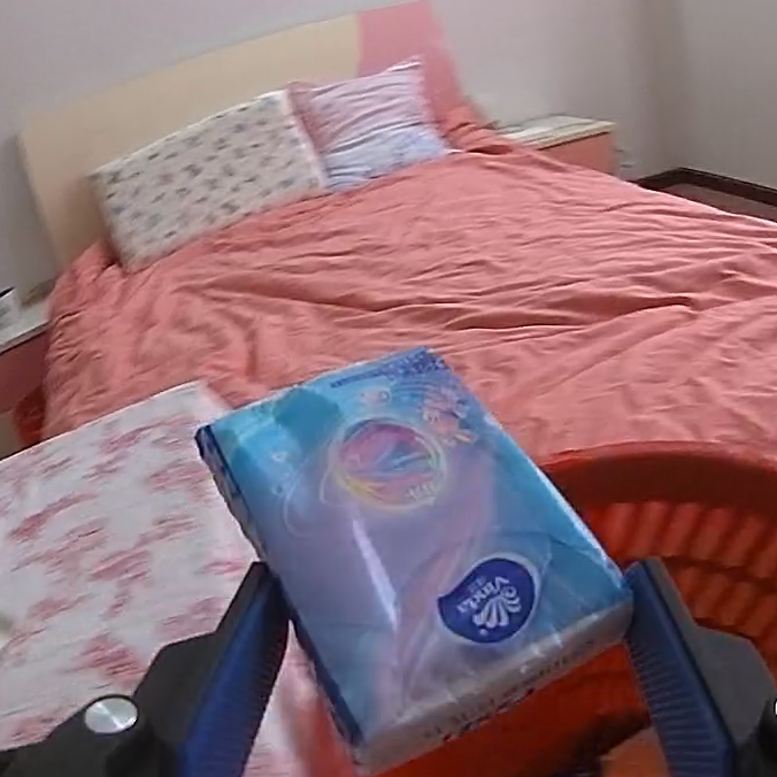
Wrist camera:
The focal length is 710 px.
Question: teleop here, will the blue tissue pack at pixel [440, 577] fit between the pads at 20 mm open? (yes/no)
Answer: no

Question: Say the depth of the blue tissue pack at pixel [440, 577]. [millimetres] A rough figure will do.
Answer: 108

